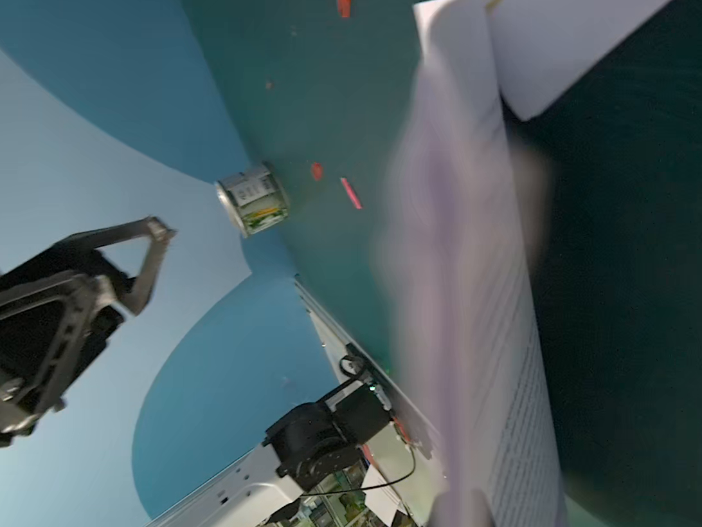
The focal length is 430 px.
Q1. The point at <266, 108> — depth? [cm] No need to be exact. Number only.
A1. 49

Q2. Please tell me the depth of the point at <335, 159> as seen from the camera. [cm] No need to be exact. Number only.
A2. 38

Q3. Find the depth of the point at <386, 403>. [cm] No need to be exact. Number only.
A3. 59

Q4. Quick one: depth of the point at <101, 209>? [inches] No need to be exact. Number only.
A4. 27

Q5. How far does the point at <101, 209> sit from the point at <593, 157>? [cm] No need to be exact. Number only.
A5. 69

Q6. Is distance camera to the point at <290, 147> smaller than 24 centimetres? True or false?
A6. false

